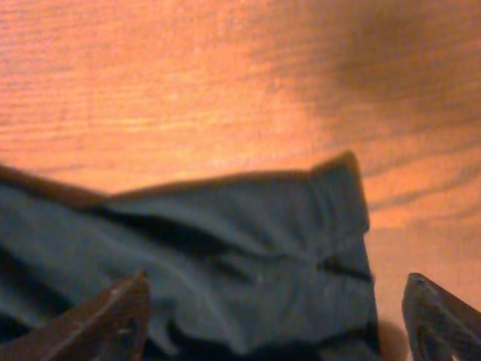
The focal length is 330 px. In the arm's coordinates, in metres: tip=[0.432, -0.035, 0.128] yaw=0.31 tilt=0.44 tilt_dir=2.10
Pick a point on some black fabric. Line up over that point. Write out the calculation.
Black fabric: at (245, 246)
Where the gripper would land: (297, 229)
Offset right in the picture ≈ -0.038 m
Offset up in the picture ≈ -0.013 m
Picture right, in the arm's axes = (cos(yaw), sin(yaw)) = (cos(0.31), sin(0.31)) = (0.952, 0.305)
Picture up, in the arm's axes = (-sin(yaw), cos(yaw)) = (-0.305, 0.952)
Move = offset right × picture right + offset up × picture up = -0.038 × (0.952, 0.305) + (-0.013) × (-0.305, 0.952) = (-0.032, -0.024) m
Goal = tip + move = (0.432, -0.035) + (-0.032, -0.024) = (0.400, -0.059) m
Distance to move = √((-0.032)² + (-0.024)²) = 0.040 m
Lined up already (within 0.02 m)? 0.040 ≥ 0.02, so no
